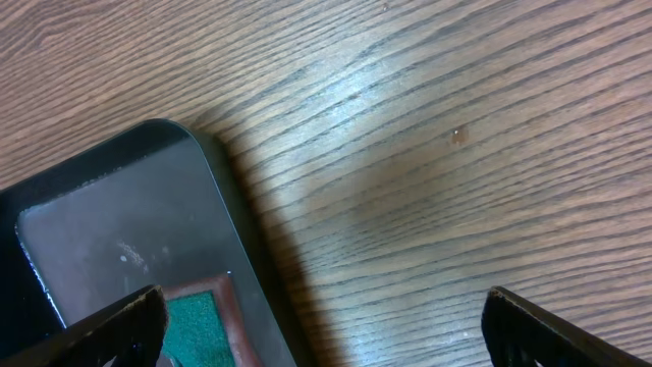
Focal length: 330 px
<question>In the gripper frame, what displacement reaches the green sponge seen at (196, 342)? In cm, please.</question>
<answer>In the end effector's own frame, reaching the green sponge seen at (196, 342) takes a move of 8.1 centimetres left, 10.8 centimetres down and 7.6 centimetres forward.</answer>
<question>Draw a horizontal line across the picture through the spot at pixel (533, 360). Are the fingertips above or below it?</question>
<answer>In the picture, the fingertips are above the spot at pixel (533, 360).</answer>
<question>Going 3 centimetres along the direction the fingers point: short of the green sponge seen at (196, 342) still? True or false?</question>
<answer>True</answer>
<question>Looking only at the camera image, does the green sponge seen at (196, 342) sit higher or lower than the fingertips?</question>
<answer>The green sponge seen at (196, 342) is lower in the camera image.</answer>
